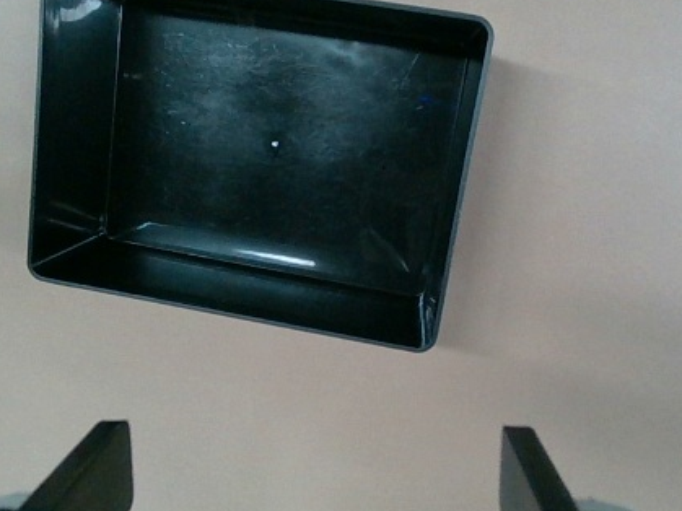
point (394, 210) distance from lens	538 mm
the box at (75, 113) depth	503 mm
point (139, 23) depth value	528 mm
